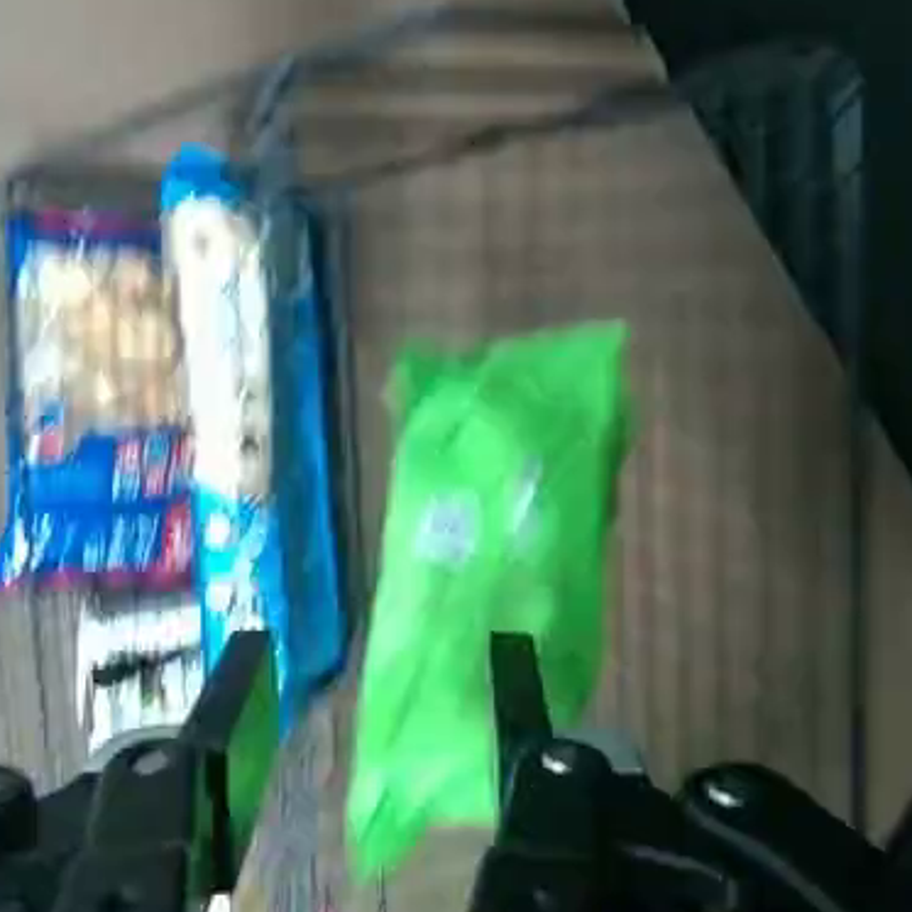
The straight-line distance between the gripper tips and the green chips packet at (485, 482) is 6.1 centimeters.
